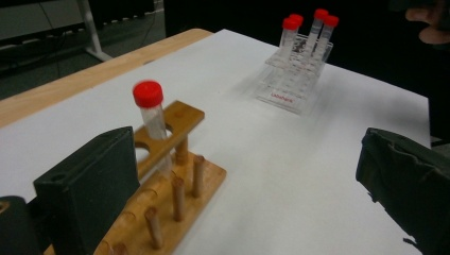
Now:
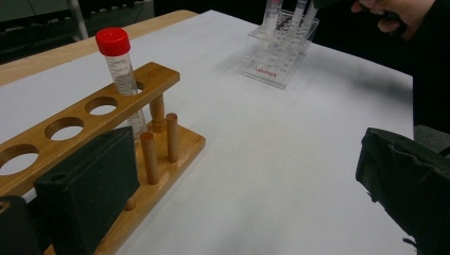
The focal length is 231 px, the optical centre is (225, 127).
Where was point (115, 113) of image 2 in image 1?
[148, 159]
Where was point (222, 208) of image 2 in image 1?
[245, 245]
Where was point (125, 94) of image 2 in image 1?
[156, 138]
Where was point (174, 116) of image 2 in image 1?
[201, 158]
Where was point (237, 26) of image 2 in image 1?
[250, 45]
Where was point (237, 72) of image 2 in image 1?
[252, 96]
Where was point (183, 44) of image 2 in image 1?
[198, 66]
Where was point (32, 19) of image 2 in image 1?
[48, 32]
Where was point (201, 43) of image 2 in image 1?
[216, 65]
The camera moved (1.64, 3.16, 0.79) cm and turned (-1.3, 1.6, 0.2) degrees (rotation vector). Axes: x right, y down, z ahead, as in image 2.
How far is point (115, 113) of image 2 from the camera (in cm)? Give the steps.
In image 1: (148, 159)
Lens distortion: small
Without the rotation = (148, 159) rotated by (1.3, -1.6, -0.2) degrees = (141, 154)
Disparity in y = 154 - 113 = 41 px
Pixels from centre = 154 - 127 = 27 px
Depth = (focal length * move down - pixels from centre * move ahead) / disparity = (231 * 3.16 - 27 * 0.79) / 41 = (729.96 - 21.33) / 41 = 708.63 / 41 = 17.3 cm
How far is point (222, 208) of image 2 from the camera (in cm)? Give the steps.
In image 1: (245, 245)
Lens distortion: small
Without the rotation = (245, 245) rotated by (1.3, -1.6, -0.2) degrees = (239, 238)
Disparity in y = 238 - 208 = 30 px
Pixels from centre = 238 - 127 = 111 px
Depth = (focal length * move down - pixels from centre * move ahead) / disparity = (231 * 3.16 - 111 * 0.79) / 30 = (729.96 - 87.69) / 30 = 642.27 / 30 = 21.4 cm
